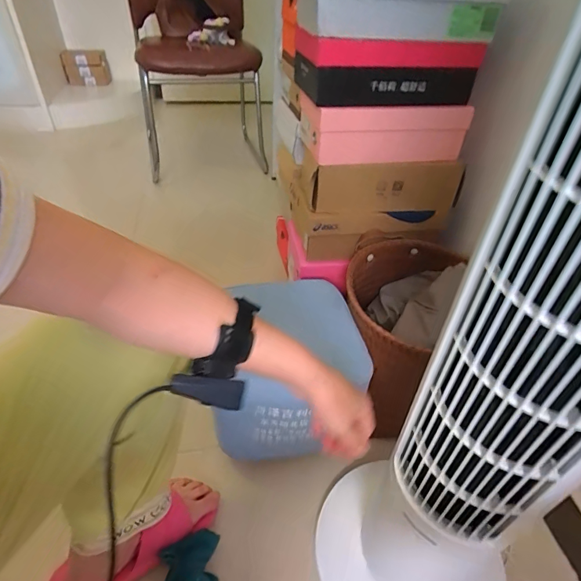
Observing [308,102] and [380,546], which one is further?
[308,102]

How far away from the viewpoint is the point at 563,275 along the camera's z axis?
0.211m

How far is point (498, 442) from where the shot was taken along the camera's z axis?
298 millimetres

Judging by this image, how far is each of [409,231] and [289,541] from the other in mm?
735

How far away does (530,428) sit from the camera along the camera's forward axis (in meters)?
0.272

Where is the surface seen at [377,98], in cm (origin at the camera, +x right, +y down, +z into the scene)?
(15.9, -35.1, 72.6)

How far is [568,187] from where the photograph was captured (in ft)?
0.634

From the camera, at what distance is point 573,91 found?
18.5 centimetres

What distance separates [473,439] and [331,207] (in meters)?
0.564

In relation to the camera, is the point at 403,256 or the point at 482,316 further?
the point at 403,256

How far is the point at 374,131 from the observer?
0.741 metres

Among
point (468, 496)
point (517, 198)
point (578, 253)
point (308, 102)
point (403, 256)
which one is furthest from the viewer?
point (403, 256)

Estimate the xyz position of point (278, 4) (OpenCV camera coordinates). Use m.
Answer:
(-0.046, -1.062, 1.475)

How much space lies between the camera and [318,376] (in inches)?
16.06

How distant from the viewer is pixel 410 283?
885 millimetres

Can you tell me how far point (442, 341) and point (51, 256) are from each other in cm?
30.8

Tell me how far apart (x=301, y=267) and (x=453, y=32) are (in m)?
0.580

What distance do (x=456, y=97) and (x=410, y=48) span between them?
0.520 ft

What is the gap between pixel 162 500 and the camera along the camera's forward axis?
568 mm

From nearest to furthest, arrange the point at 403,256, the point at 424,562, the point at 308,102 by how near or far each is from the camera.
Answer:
1. the point at 424,562
2. the point at 308,102
3. the point at 403,256

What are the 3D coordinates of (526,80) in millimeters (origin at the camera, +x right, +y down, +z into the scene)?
(465, -414, 783)

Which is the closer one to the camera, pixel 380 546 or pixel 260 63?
pixel 380 546

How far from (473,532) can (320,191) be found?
592 millimetres
